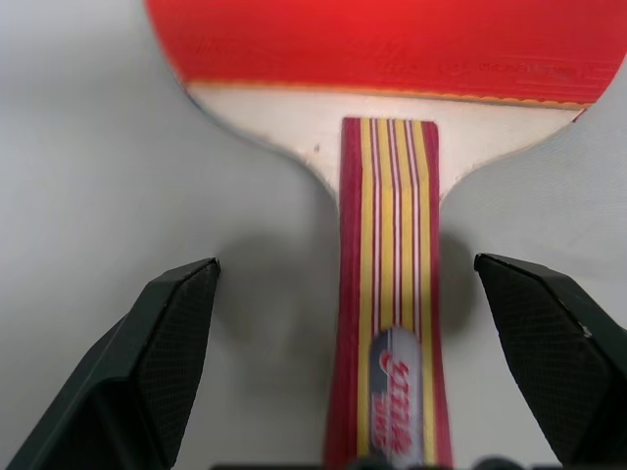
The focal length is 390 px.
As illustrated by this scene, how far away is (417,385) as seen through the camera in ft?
0.276

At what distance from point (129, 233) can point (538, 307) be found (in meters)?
0.102

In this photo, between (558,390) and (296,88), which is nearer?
(558,390)

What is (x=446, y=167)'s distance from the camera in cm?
10.9

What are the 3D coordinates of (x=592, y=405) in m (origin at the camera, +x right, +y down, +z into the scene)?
(0.046, 0.028, 0.063)

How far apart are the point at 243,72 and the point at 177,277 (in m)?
0.063

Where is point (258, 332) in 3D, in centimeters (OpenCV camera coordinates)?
(-1.4, 2.6, 10.4)

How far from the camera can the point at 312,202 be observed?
0.112 metres

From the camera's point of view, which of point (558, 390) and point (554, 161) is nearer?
point (558, 390)

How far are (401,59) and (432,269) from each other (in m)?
0.064

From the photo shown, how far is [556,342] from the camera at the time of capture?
7.2cm

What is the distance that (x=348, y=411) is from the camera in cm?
8.0

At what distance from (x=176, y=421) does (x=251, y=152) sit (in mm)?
72

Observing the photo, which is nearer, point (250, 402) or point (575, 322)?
point (575, 322)

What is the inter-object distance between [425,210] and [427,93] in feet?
0.130

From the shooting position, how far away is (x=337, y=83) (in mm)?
111

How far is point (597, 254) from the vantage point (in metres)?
0.116

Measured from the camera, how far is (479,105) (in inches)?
4.53

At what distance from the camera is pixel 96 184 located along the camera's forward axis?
109 millimetres

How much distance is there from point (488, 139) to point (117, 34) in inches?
4.59

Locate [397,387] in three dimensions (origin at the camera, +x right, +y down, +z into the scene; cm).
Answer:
(1.9, 3.2, 8.2)
